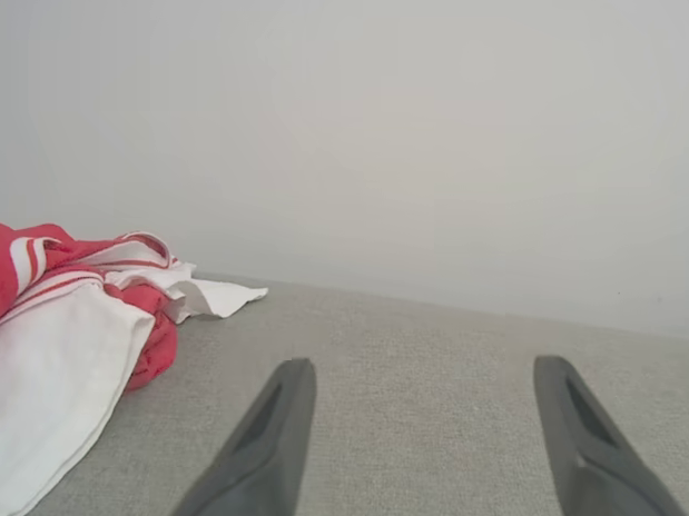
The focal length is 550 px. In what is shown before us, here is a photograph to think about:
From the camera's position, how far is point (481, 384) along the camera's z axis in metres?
0.345

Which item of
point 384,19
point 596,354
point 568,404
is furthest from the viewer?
point 384,19

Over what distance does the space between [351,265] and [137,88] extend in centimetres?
31.5

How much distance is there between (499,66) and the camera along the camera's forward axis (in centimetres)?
60.1

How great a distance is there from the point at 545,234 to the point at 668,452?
1.410ft

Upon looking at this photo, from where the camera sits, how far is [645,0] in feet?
1.813

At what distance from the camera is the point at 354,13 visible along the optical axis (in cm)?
59.1

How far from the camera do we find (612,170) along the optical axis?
2.101ft

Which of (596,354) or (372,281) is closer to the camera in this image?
(596,354)

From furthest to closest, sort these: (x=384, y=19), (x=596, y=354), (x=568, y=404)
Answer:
(x=384, y=19) > (x=596, y=354) > (x=568, y=404)

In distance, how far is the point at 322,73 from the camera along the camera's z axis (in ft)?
2.045

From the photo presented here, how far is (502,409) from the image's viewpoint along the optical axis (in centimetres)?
32.2

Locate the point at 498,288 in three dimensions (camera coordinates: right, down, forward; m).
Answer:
(0.210, 0.042, 0.727)

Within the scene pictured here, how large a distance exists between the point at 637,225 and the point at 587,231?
0.220 ft

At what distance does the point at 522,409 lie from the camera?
0.323 m

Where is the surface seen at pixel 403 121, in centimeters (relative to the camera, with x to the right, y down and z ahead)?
(7.0, -15.8, 63.9)

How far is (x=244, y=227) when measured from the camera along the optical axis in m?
0.710

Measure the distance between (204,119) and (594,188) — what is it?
0.474 meters

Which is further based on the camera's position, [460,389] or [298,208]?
[298,208]

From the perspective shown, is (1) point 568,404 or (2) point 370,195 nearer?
(1) point 568,404

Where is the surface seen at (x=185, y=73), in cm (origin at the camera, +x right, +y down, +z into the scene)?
(-16.9, -20.0, 63.4)

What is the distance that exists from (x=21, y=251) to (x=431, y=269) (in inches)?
19.26

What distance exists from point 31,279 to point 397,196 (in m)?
0.434
